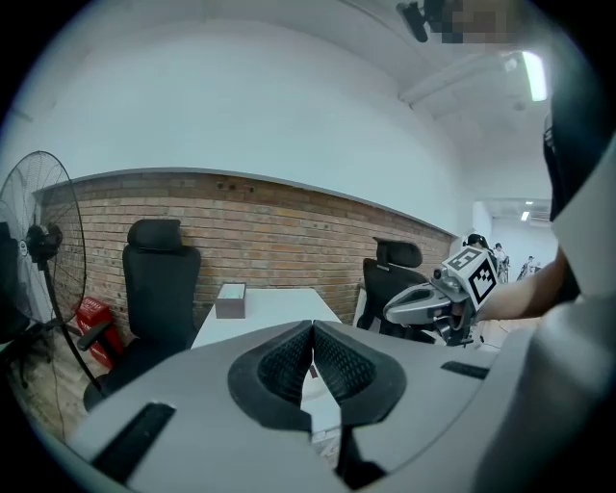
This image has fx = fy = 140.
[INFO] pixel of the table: (261, 307)
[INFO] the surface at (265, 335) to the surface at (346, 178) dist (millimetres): 1026
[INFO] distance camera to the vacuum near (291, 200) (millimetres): not in this picture
